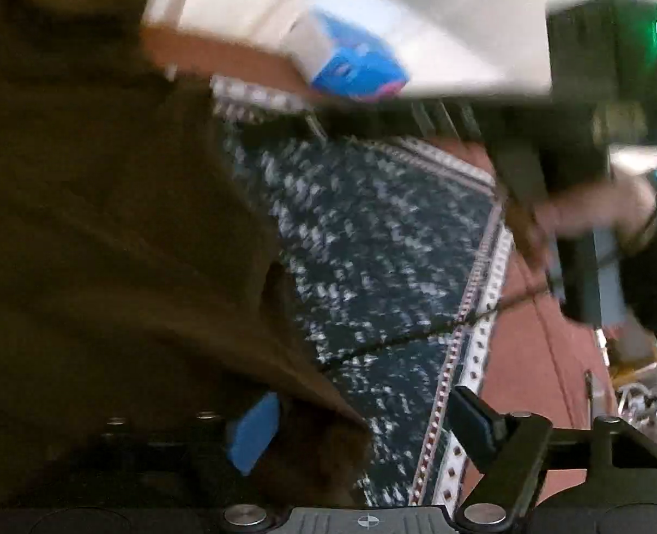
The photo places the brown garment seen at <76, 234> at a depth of 19.5cm.
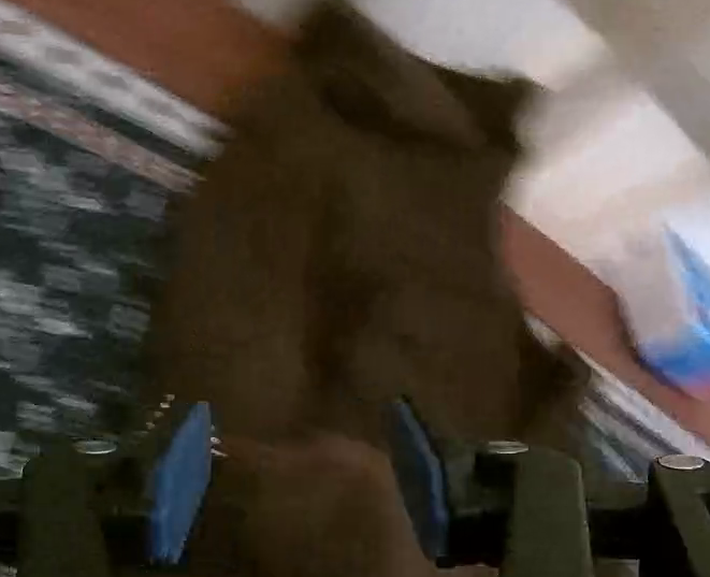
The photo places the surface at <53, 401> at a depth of 23.0cm.
